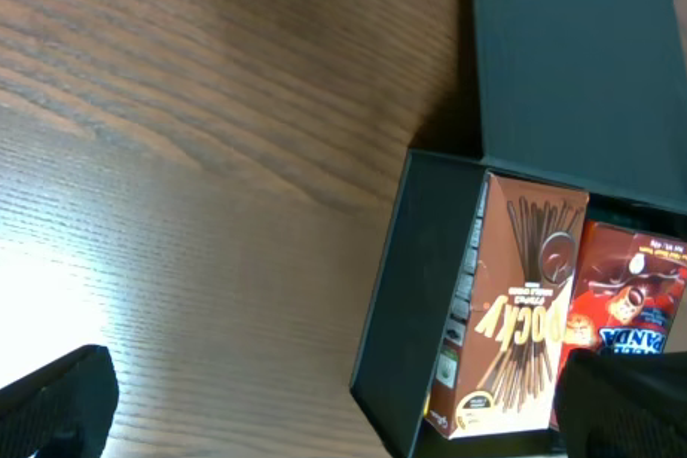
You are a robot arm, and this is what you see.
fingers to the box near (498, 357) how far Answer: 21.0cm
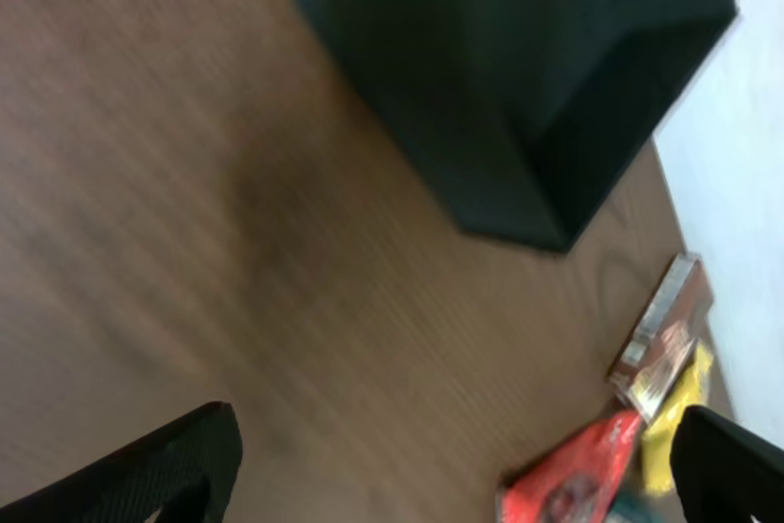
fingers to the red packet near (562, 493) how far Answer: 32.5cm
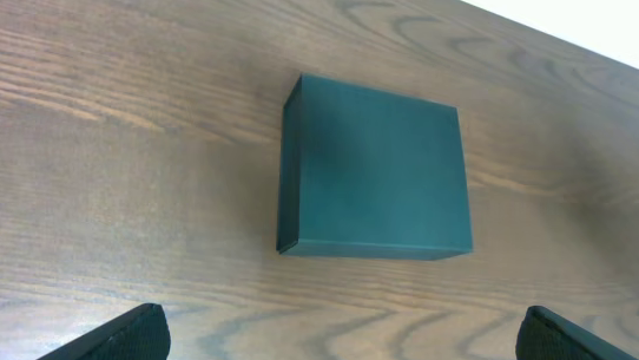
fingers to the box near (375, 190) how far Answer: 30.5cm
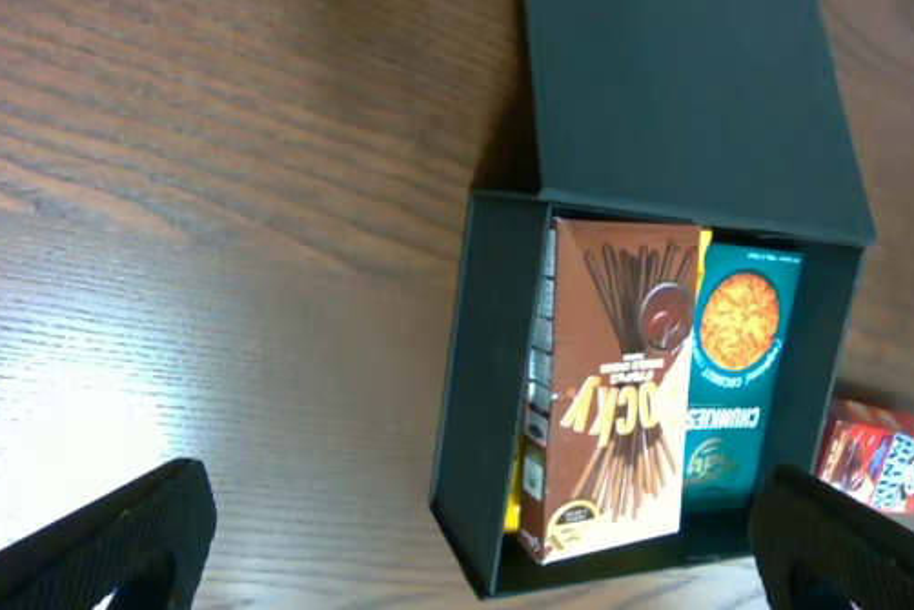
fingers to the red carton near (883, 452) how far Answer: 44.0cm
